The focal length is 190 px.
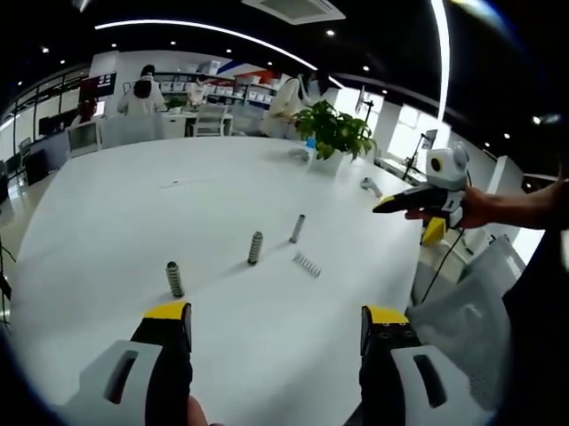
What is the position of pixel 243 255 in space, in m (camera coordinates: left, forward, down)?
(0.060, 0.298, 0.055)

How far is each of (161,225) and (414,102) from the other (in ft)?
20.53

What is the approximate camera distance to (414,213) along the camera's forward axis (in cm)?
28.2

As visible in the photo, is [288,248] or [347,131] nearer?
[288,248]

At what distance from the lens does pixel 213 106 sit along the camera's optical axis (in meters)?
2.40

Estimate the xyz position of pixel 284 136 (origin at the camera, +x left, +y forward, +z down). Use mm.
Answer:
(-35, 1540, -752)

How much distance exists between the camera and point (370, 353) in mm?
67

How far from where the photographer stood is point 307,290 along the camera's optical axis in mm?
266

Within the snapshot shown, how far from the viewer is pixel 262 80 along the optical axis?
4713 millimetres

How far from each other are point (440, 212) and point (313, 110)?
0.73 m

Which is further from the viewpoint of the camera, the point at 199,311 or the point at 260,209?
the point at 260,209

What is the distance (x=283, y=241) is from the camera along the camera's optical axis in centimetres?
35.3

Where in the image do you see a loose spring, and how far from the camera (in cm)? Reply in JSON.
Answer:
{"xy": [308, 264], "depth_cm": 31.3}

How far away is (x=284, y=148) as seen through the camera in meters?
1.12

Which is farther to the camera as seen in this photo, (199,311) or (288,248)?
(288,248)

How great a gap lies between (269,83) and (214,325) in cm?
654.1

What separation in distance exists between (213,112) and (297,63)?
4240 millimetres

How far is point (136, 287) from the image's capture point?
0.19 m
